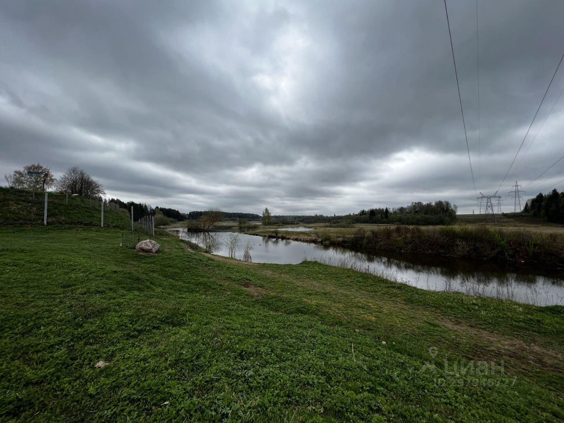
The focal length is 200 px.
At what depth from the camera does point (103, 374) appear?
2801mm

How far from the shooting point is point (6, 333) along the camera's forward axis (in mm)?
3270

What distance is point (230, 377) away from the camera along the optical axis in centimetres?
308

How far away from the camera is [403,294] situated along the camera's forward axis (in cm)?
1106

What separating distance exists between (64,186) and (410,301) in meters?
55.9

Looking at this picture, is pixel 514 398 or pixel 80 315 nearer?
pixel 514 398

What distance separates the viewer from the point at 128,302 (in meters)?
5.14

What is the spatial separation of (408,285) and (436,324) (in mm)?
5797

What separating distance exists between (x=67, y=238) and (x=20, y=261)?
29.8 feet

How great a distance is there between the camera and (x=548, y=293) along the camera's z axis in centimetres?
1319

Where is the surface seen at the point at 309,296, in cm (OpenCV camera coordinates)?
(128, 395, 933)

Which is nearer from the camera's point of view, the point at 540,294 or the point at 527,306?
the point at 527,306

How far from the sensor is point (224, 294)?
25.5 ft

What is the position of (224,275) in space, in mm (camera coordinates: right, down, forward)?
(-2952, 3244, 10258)

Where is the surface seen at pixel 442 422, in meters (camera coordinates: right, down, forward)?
(2.10, 2.77, 2.64)

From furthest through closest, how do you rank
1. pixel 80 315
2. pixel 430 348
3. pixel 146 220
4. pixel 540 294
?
1. pixel 146 220
2. pixel 540 294
3. pixel 430 348
4. pixel 80 315

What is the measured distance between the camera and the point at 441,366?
14.3 ft

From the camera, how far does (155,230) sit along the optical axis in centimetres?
3703

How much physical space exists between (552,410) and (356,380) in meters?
3.20

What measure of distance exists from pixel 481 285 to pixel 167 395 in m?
21.1

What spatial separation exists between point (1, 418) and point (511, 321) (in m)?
13.5

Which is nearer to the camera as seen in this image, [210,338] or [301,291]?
[210,338]

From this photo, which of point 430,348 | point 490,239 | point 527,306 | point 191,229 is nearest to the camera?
point 430,348
